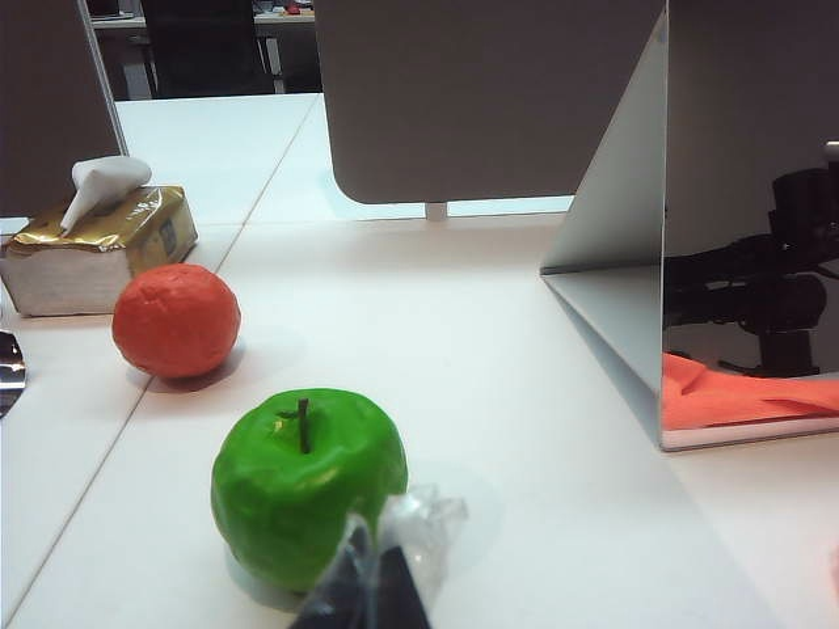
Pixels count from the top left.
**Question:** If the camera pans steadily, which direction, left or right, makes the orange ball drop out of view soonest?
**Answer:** Right

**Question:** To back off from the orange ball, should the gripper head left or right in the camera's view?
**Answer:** Right

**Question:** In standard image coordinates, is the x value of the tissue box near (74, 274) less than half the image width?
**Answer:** Yes

